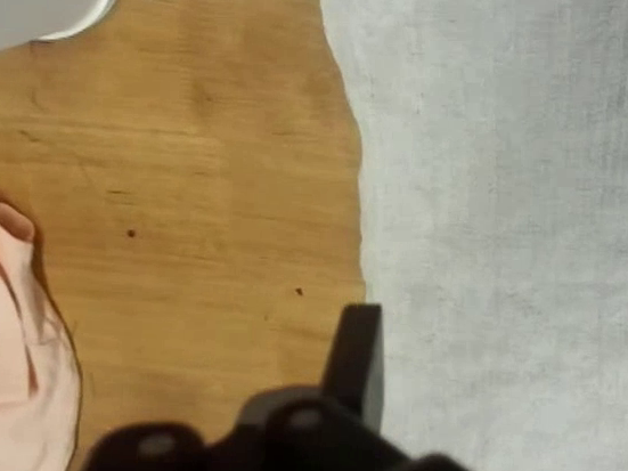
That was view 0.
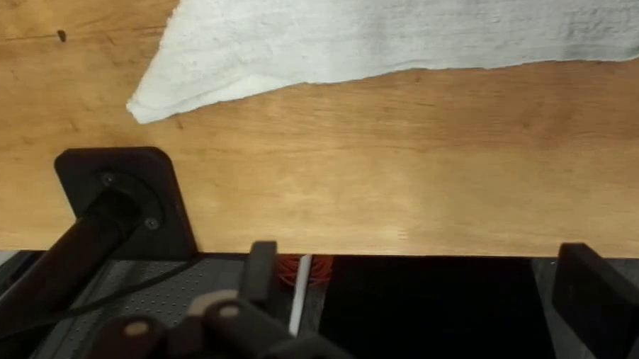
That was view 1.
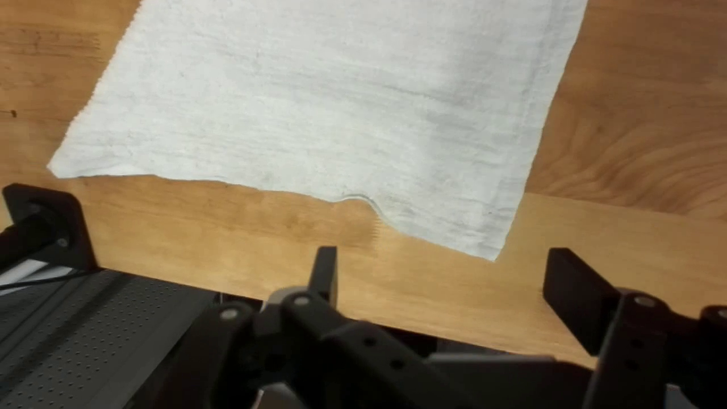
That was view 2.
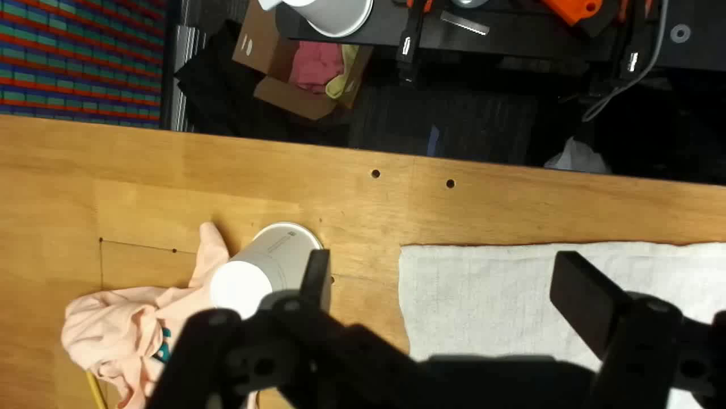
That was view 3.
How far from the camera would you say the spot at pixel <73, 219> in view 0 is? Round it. About 47cm.
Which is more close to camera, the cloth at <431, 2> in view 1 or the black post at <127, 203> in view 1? The cloth is closer.
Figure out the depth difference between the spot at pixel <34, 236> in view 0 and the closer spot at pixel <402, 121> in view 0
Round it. Around 9cm deeper.
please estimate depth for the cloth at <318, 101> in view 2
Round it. Its depth is about 29cm.
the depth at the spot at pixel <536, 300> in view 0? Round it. Approximately 42cm.
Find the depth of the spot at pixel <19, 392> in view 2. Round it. Maybe 85cm.
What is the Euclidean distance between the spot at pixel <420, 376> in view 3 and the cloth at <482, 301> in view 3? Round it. They're about 40cm apart.
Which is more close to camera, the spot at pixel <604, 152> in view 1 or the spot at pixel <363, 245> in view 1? Going with the spot at pixel <604, 152> in view 1.
